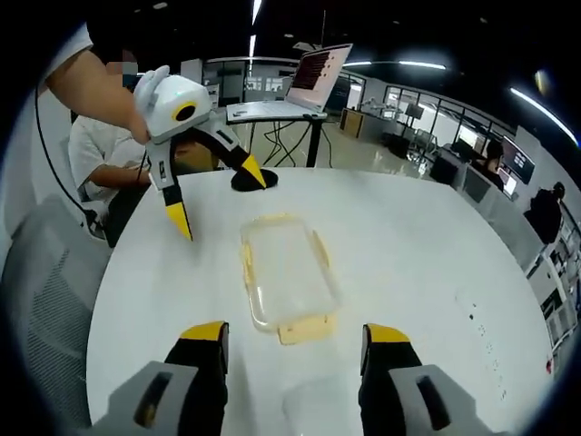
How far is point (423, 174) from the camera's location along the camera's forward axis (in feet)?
10.400

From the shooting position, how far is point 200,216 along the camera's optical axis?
0.312 metres

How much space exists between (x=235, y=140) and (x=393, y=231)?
324 millimetres

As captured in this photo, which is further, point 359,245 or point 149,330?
point 359,245

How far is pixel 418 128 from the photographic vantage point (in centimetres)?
378.4

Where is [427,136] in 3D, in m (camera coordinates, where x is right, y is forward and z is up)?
(3.396, 3.461, 2.420)

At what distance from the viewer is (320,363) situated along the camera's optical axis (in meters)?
0.164

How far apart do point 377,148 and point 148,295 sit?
15.752ft

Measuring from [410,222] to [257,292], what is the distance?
0.362 meters

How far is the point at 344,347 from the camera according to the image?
179mm

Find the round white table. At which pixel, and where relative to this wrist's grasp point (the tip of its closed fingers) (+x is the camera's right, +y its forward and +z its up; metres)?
[408,263], offset (0.190, 0.154, 0.002)

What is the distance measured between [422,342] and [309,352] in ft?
0.510

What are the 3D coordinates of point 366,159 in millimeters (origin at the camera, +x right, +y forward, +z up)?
(1353, 3112, 1338)

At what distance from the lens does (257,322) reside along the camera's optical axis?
192mm

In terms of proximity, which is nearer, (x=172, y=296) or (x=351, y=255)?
(x=172, y=296)

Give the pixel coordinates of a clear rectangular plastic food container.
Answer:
(283,277)

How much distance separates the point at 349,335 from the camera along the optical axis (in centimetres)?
19.0

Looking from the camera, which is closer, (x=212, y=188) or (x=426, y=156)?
(x=212, y=188)

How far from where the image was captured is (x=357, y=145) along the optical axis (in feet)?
12.143
